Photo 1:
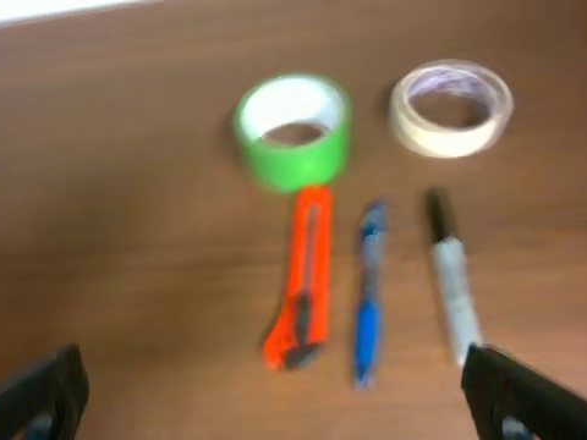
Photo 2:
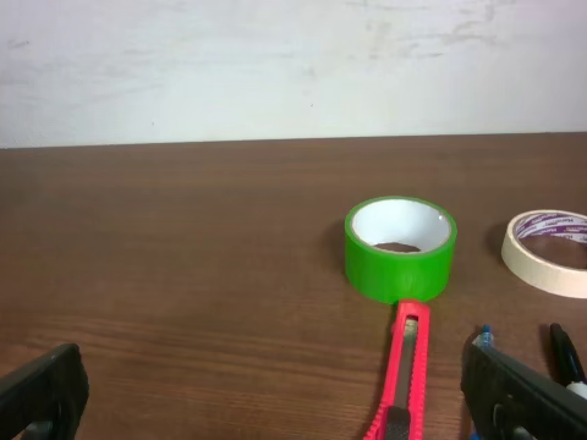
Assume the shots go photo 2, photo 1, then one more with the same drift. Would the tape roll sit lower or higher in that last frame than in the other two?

higher

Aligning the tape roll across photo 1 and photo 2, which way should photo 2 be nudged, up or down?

up

